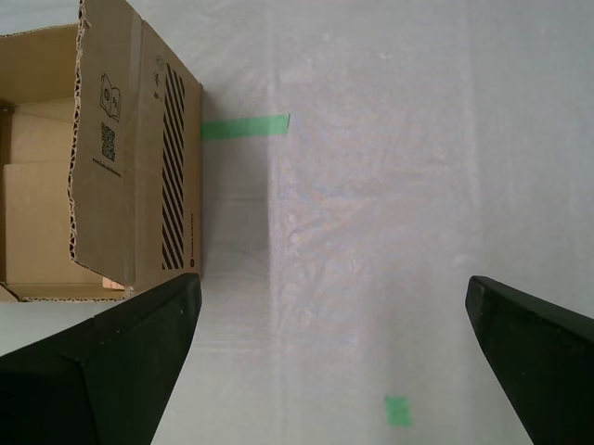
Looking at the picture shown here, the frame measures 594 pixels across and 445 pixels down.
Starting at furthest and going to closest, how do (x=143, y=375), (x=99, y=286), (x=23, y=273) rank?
(x=23, y=273) > (x=99, y=286) > (x=143, y=375)

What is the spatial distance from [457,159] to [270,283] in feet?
0.662

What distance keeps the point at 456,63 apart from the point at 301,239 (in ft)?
0.711

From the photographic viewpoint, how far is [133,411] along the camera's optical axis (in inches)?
2.87

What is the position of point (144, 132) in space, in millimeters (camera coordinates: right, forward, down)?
(-110, 246, -64)

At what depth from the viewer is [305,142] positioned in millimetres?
340

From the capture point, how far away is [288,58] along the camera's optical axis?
0.350 m

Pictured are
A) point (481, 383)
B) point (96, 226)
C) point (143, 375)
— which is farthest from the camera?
point (481, 383)

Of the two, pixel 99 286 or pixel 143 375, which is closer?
pixel 143 375

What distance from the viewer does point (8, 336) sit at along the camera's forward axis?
0.368m

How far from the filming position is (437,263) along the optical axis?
31.4 centimetres

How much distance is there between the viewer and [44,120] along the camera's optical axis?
0.378m

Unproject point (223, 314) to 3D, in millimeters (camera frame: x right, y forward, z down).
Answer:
(-76, 336, 84)

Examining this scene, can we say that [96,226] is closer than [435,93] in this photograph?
Yes

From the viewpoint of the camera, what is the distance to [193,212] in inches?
12.82

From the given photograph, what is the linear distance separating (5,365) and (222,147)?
311 mm

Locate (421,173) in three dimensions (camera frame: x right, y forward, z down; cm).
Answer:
(10.5, 32.3, -4.6)

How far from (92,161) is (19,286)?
27.1 cm

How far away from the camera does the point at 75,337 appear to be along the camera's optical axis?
0.215 feet

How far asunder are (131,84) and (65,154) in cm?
20.1

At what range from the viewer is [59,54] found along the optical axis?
0.299m

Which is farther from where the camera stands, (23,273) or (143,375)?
(23,273)

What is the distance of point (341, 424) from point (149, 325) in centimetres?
28.8
